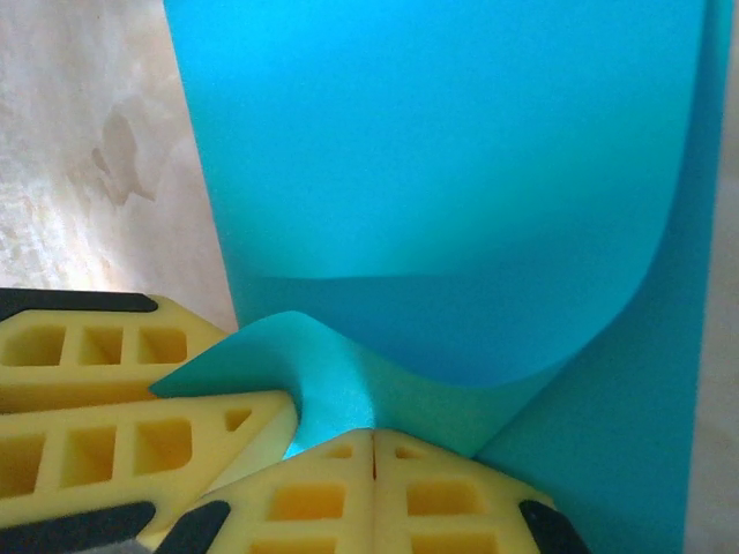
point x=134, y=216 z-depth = 15 cm.
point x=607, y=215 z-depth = 5 cm.
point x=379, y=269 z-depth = 8 cm.
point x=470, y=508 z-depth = 7 cm.
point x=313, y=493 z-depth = 7 cm.
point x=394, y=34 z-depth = 6 cm.
